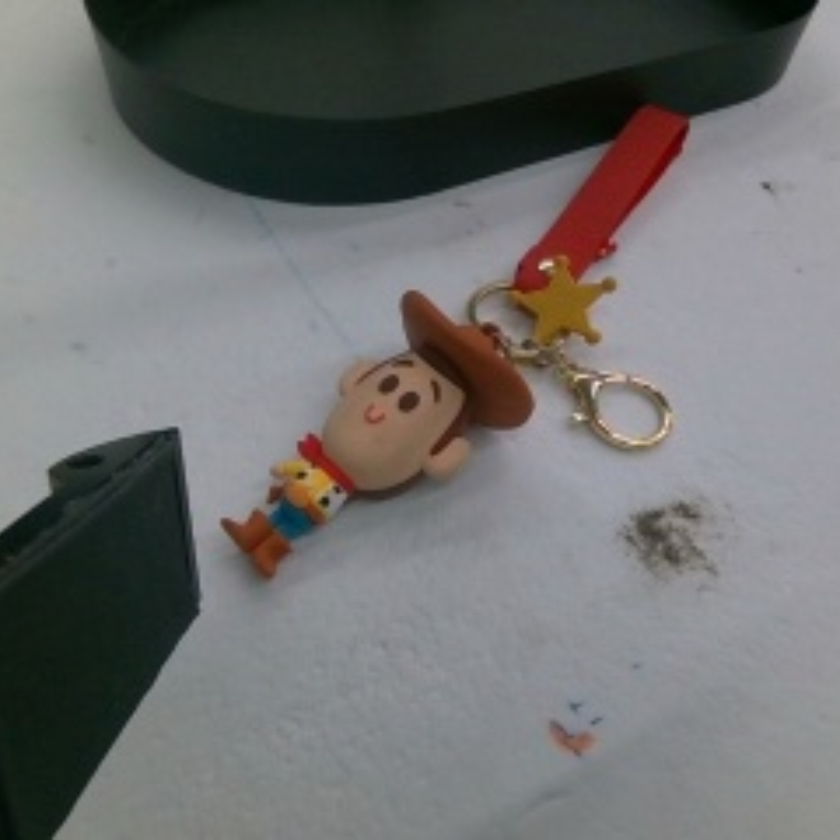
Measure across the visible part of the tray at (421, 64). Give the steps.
True span ≈ 23.3 cm
Opposite edges: (113, 101), (743, 101)
Span in pixels = 743 − 113 = 630 px
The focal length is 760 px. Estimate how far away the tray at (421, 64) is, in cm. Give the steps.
Depth = focal length × true span ÷ span in pixels = 760 × 23.3 ÷ 630 = 28.1 cm
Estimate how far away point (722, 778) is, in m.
0.150
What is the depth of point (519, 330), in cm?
21.6
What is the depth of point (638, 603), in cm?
17.1
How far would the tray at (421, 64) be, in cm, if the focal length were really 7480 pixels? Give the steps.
Depth = focal length × true span ÷ span in pixels = 7480 × 23.3 ÷ 630 = 276.6 cm
